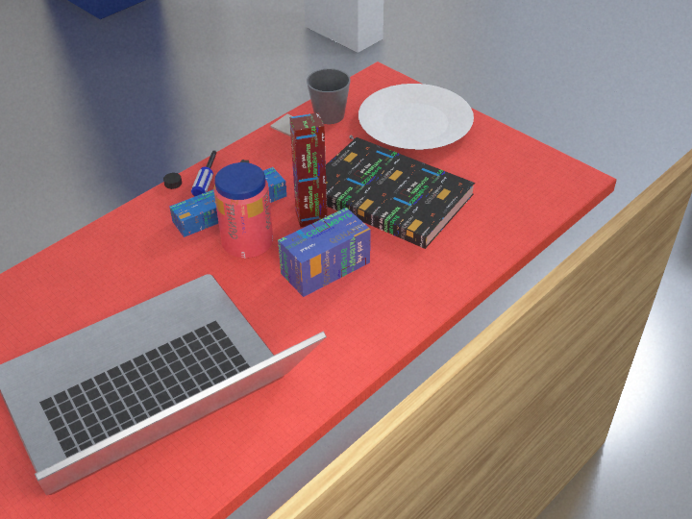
| the box @ column 308, row 167 distance to camera | 1.32 m |
| sensor-to-plate @ column 415, row 116 distance | 1.62 m |
| 3D distance between the screwdriver @ column 204, row 177 and the box @ column 308, row 167 | 0.23 m |
| the screwdriver @ column 204, row 177 depth from viewpoint | 1.46 m |
| measured depth of the jar @ column 243, row 210 | 1.28 m |
| the point at column 281, row 200 range from camera | 1.45 m |
